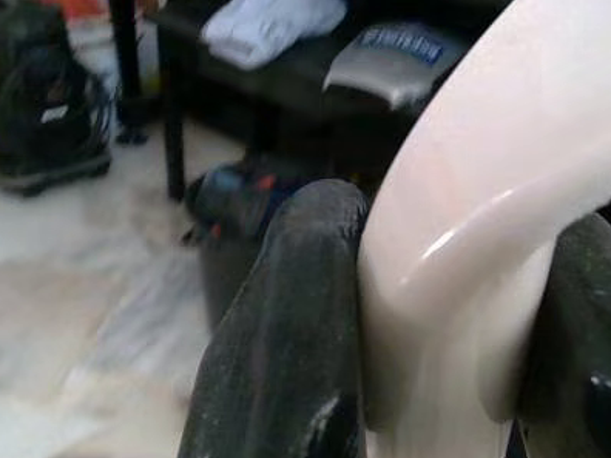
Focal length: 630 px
Input: What's the distance to point (298, 73) from the camera position (cm)? Number only.
Output: 101.8
Input: How much extra distance from the camera does point (389, 85) have compared with the dustpan handle near (483, 299) (cm)? Number only.
Output: 85.6
Input: By what amount is point (246, 23) deeper than point (408, 286) (cm)? Number only.
Output: 98.9
Input: From where this photo was taken, how far away is point (51, 410) (cm)? Number only.
Output: 99.7
Input: i need the depth for point (16, 377)
I need it in cm. Number only.
Output: 104.3
